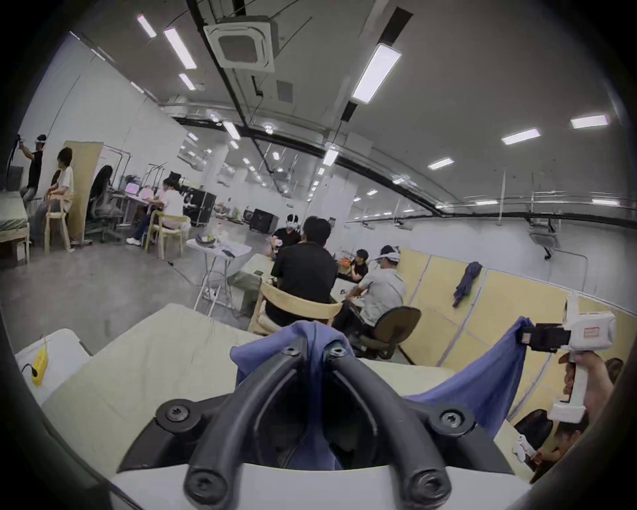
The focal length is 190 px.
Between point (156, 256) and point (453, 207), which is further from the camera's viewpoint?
point (453, 207)

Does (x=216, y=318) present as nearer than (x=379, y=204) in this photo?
Yes

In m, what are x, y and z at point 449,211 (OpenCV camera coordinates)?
(5.565, -1.898, 6.658)

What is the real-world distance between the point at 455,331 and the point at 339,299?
1.29 metres

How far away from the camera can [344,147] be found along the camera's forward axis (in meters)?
5.81

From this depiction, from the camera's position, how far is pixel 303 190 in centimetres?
724.8

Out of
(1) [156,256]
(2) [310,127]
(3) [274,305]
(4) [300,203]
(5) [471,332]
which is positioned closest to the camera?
(3) [274,305]

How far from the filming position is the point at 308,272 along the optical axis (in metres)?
1.13

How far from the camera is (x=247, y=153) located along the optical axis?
646.8cm

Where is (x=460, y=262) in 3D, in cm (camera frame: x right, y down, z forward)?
(164.8, 7.7, 180.5)

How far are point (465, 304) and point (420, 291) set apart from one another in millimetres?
800

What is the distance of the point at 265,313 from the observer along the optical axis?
1.20 meters

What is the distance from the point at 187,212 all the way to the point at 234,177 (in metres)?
2.71

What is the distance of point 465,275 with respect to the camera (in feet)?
5.20

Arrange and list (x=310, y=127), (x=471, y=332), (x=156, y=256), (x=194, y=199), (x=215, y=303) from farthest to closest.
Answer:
(x=310, y=127), (x=194, y=199), (x=156, y=256), (x=215, y=303), (x=471, y=332)

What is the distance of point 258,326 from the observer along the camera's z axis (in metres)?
1.14

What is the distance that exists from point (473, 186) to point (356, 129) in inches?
194.49

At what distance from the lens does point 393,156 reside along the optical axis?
652.3cm

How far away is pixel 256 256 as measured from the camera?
259.8 cm

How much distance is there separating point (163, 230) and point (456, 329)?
12.899 ft

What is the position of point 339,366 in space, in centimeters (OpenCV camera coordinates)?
(1.0, 5.2, 7.9)

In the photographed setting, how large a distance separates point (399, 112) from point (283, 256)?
5546mm
